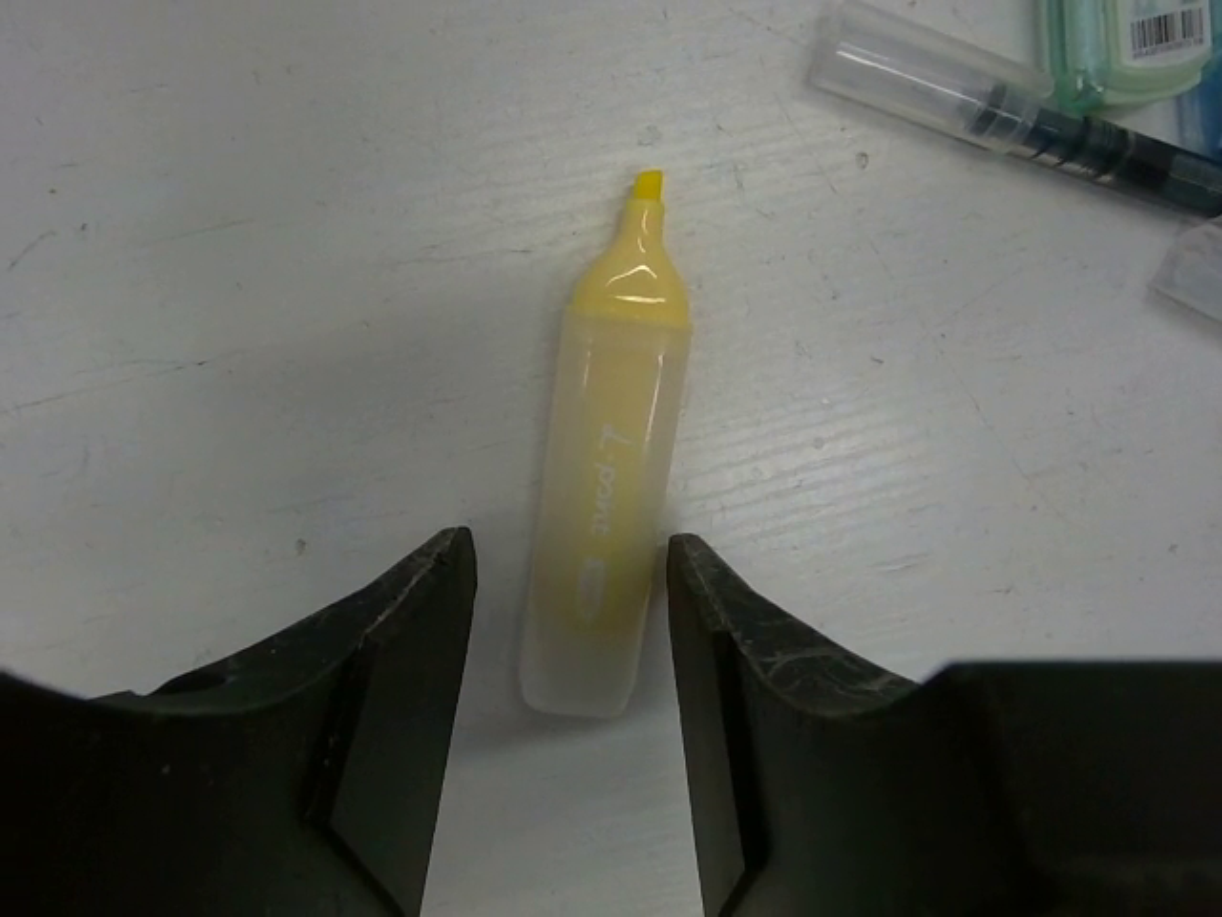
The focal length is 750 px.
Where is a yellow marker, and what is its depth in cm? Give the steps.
Location: (625, 335)
Opposite edges: (572, 713), (649, 172)
Span in pixels = √((649 − 572)² + (713 − 172)²) = 546 px
Real span ≈ 10.7 cm
Depth = focal length × real span ÷ span in pixels = 750 × 10.7 ÷ 546 = 14.7 cm
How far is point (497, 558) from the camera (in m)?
0.153
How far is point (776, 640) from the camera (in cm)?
8.9
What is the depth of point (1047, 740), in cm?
3.2
